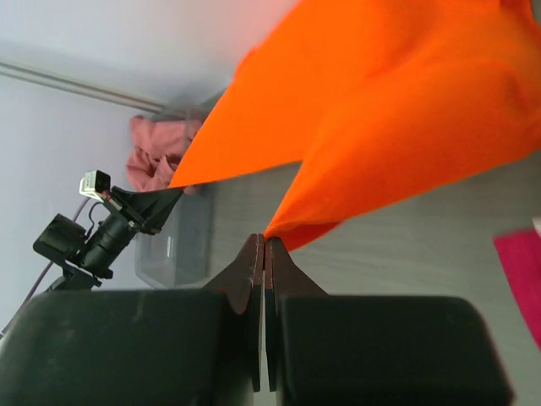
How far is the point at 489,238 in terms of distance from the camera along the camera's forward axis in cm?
27.1

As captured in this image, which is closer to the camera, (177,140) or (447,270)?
(447,270)

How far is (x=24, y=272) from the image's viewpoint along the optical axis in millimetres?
751

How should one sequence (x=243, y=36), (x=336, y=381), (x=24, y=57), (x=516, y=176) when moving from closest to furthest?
(x=336, y=381) < (x=516, y=176) < (x=243, y=36) < (x=24, y=57)

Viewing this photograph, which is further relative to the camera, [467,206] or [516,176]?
[467,206]

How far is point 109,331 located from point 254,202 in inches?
21.46

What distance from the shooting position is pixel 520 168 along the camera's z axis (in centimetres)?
25.8

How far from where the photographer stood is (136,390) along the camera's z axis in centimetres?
2.9

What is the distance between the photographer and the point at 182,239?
0.76 metres

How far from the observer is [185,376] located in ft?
0.10

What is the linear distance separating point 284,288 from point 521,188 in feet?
0.85

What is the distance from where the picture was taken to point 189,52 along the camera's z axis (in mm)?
615

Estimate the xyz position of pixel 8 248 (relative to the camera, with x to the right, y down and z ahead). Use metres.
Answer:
(-0.590, 0.102, 0.735)

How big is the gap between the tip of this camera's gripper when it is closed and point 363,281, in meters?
0.26

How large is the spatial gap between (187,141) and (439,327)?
810 mm

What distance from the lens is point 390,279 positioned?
34.4cm

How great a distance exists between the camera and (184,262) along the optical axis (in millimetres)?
757

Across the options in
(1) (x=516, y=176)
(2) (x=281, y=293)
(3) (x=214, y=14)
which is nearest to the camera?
(2) (x=281, y=293)

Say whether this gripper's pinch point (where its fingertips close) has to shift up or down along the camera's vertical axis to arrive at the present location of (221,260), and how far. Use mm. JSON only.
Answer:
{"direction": "down", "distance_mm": 99}

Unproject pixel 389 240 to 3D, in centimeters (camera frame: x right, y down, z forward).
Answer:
(12.4, 4.0, 34.9)

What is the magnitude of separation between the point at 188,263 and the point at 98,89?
0.49 m

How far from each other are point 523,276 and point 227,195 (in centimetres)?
50.4

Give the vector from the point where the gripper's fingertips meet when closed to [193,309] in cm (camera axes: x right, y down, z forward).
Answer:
(-0.5, -0.7, -11.5)

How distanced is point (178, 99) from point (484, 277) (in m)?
0.79

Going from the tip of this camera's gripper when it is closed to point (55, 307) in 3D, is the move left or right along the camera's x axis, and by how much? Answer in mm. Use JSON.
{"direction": "left", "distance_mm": 20}

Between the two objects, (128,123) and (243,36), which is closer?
(243,36)

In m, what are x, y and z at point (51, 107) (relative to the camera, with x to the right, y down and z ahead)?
(-0.525, -0.225, 0.779)
